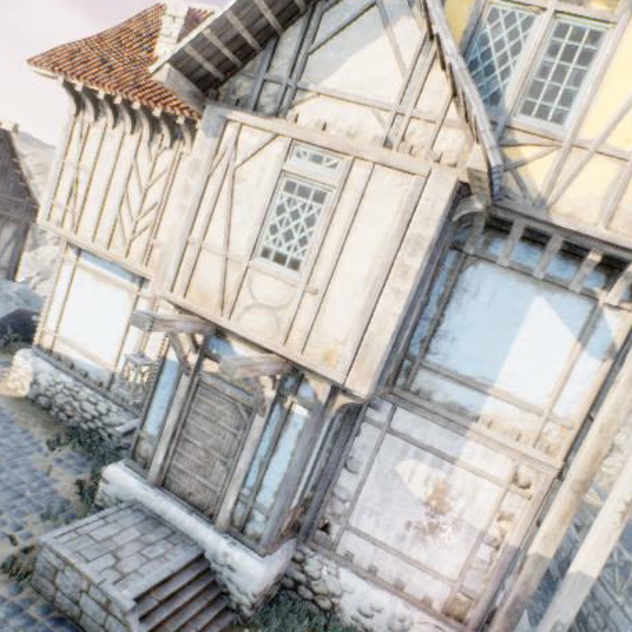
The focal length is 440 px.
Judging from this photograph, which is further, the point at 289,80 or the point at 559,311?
the point at 289,80

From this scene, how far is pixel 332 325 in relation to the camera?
610 centimetres

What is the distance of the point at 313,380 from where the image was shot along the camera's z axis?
6373 mm

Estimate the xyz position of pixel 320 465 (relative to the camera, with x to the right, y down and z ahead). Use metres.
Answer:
(0.08, 2.53, 7.21)

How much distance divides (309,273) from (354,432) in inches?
105

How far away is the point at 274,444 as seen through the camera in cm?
651

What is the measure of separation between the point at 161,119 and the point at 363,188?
4587 mm

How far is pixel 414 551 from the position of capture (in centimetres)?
663

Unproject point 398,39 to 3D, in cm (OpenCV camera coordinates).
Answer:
(113, -364, 624)

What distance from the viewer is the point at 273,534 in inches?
253

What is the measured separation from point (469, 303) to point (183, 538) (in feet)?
18.6

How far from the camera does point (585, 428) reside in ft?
26.6

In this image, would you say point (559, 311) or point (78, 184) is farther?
point (78, 184)

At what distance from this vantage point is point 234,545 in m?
6.52

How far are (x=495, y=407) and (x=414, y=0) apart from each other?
5.62 metres

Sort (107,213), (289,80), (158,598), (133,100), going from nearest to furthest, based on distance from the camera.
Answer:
(158,598)
(289,80)
(133,100)
(107,213)

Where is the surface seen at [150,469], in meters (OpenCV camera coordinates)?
(-2.74, 2.58, 7.30)

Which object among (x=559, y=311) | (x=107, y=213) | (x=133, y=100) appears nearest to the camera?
(x=559, y=311)

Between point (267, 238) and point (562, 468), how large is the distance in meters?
5.41

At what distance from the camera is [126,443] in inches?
308

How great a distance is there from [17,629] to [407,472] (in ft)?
17.8

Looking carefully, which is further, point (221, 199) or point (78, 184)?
point (78, 184)

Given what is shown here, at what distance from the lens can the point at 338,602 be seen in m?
6.79
